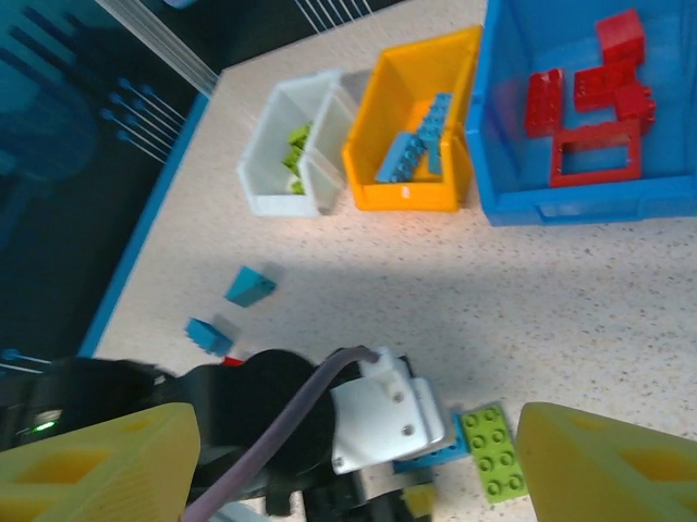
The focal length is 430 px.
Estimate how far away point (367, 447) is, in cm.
25.2
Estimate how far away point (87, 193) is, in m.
0.764
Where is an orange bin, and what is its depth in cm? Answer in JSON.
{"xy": [415, 71], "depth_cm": 47.9}
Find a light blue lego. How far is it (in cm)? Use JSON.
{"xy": [251, 287], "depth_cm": 51.1}
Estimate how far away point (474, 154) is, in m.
0.330
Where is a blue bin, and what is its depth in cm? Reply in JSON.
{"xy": [530, 35], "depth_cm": 43.3}
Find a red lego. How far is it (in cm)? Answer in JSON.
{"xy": [546, 86], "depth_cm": 40.3}
